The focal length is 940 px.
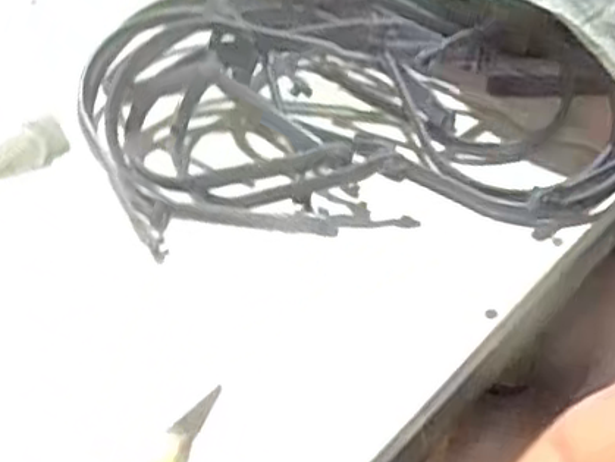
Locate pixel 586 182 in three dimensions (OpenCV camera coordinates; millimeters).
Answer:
(211, -37, 702)

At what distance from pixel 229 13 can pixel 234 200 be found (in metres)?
0.169

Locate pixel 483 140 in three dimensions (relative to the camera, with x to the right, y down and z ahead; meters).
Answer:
(0.149, -0.077, 0.786)

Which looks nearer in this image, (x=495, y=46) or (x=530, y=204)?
(x=530, y=204)

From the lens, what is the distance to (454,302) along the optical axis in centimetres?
74.5

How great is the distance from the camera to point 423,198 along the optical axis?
73.3 cm

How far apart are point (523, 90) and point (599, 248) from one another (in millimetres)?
170

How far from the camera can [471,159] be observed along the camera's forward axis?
763mm

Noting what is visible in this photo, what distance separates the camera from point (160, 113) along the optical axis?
0.794 m

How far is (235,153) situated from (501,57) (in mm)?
248

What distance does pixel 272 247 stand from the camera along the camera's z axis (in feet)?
2.444

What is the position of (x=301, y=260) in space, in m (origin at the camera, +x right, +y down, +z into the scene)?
(-0.004, 0.023, 0.747)

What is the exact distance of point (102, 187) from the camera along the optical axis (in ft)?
2.460

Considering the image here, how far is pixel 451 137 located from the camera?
79.2 cm

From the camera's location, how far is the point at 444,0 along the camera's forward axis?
2.544ft

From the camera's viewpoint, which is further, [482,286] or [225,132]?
[225,132]

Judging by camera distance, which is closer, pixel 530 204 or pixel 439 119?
pixel 530 204

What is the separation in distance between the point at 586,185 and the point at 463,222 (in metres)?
0.097

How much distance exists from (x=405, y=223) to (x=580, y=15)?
20.0cm

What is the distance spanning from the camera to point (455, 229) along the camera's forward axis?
72.3 cm

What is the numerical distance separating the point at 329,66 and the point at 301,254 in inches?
7.23
